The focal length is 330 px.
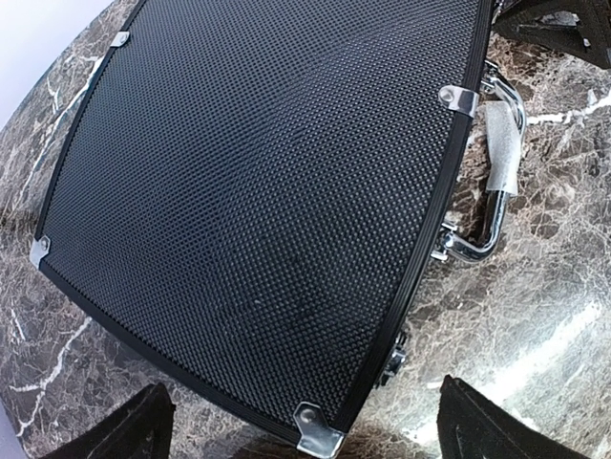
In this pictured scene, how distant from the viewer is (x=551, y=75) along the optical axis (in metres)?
0.153

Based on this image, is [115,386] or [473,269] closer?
[473,269]

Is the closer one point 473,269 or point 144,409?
point 144,409

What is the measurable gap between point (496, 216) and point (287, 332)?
0.404 feet

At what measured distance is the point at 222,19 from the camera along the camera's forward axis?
0.140m

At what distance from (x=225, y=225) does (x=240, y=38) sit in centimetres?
8.9

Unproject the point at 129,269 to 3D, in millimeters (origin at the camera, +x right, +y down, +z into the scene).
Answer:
(-77, 18, 136)

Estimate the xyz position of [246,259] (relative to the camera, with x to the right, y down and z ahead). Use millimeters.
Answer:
(-19, 11, 122)

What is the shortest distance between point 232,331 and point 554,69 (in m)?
0.246

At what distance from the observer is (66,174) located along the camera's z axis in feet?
0.509

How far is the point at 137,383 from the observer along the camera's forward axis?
0.199 metres

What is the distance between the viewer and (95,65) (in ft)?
0.814

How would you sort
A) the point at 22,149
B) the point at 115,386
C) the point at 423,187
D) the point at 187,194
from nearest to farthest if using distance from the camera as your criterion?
the point at 423,187 < the point at 187,194 < the point at 115,386 < the point at 22,149

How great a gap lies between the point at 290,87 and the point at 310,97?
0.033 feet

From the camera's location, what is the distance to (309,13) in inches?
5.04

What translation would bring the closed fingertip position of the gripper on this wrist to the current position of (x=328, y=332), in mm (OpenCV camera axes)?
(9, -18, 19)

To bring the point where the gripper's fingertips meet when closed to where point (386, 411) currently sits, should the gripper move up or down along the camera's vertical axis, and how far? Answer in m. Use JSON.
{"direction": "down", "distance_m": 0.047}

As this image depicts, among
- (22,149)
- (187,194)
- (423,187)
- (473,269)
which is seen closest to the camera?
(423,187)

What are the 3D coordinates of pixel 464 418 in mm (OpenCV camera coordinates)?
(46, 52, 73)

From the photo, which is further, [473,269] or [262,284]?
[473,269]

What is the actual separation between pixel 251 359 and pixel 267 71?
118 millimetres

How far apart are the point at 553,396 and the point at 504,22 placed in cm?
22.9

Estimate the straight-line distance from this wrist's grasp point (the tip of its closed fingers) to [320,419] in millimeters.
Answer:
23

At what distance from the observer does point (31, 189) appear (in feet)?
0.830

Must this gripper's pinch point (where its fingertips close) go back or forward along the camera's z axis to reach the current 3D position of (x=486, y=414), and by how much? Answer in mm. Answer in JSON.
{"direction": "back", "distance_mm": 28}

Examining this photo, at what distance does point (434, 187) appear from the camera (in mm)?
108

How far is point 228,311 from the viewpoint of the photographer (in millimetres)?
122
